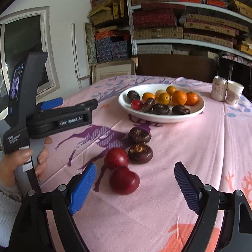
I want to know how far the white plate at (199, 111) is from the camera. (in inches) Around 9.4 in.
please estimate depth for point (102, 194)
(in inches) Around 5.9 in.
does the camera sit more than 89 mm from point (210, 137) Yep.
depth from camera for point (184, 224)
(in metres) Around 0.093 m.
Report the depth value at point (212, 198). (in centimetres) Around 5.0 cm.
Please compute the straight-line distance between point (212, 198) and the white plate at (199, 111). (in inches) Around 9.3 in.
